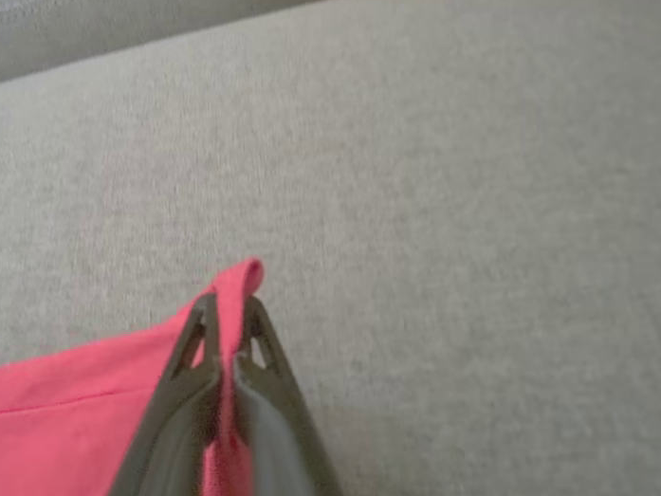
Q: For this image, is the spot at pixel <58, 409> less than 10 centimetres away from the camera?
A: nope
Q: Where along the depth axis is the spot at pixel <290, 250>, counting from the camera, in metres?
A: 0.159 metres
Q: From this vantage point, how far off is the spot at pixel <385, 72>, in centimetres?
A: 20.2 centimetres
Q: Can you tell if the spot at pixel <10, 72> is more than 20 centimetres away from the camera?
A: yep
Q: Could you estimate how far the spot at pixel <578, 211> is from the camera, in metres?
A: 0.165 metres
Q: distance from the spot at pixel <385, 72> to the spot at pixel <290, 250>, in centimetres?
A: 9.1 centimetres
